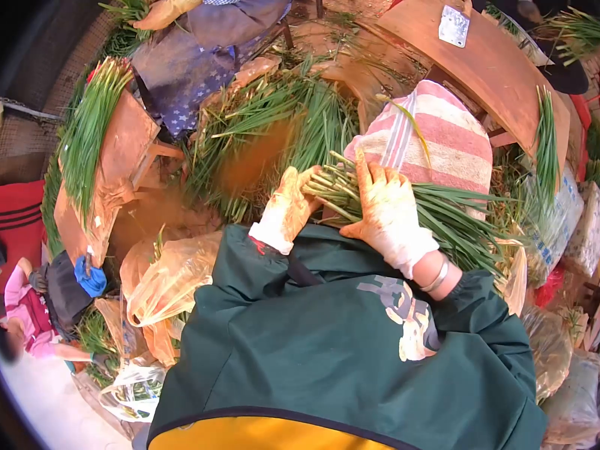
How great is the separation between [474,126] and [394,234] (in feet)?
0.909

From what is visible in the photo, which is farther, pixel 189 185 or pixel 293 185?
pixel 189 185

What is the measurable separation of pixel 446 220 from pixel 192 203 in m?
0.845

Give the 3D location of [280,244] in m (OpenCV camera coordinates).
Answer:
(-0.027, 0.028, 0.322)

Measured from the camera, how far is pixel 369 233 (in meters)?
0.307

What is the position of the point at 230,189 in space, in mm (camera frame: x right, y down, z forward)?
(-242, -121, 767)

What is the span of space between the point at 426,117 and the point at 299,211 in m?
0.264

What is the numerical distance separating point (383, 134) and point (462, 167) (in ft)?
0.491

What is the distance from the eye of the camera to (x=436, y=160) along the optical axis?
12.62 inches

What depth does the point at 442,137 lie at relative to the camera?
12.17 inches

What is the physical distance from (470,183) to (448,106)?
145 mm

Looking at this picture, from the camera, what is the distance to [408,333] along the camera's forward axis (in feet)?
0.652

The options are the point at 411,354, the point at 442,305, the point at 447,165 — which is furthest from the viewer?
the point at 447,165

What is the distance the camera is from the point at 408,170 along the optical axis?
336 millimetres

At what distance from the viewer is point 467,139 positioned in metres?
0.299

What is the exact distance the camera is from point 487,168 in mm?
301

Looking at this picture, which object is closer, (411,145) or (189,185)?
(411,145)

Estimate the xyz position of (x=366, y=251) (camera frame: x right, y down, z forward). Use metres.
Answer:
(0.102, 0.041, 0.342)

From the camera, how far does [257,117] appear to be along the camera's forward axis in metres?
0.671

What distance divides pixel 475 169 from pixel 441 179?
0.072 m

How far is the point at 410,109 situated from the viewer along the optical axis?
1.069ft

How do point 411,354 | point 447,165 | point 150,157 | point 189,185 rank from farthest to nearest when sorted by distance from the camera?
point 189,185 > point 150,157 > point 447,165 > point 411,354
